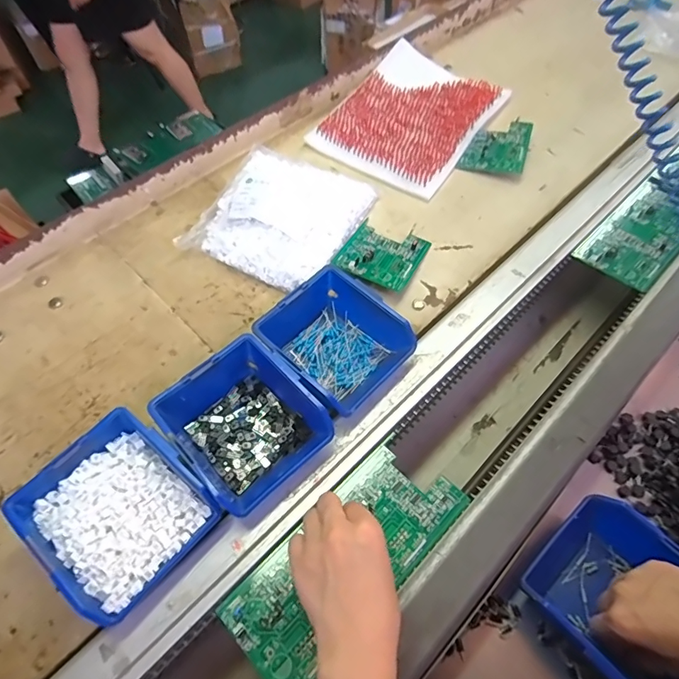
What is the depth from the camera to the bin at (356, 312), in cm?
48.5
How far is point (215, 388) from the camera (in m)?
0.404
